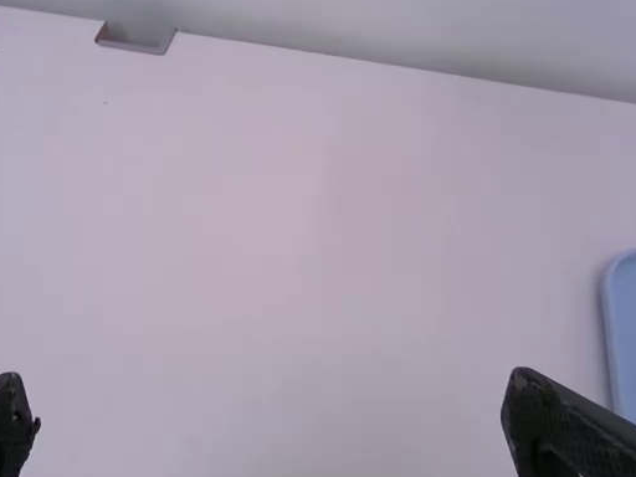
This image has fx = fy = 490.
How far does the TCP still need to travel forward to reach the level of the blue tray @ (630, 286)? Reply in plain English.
Measured along the approach axis, the fingertips are short of the blue tray @ (630, 286) by 17.4 cm.
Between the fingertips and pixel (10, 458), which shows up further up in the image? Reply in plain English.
In the image, the fingertips appear further up.
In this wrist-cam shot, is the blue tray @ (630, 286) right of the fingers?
Yes.
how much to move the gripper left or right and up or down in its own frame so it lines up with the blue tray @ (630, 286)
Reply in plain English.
To center the blue tray @ (630, 286) on the tool axis, the gripper moves 21.9 cm right and 8.9 cm down.
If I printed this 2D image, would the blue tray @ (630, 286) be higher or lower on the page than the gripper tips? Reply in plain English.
The blue tray @ (630, 286) is higher in the 2D image.
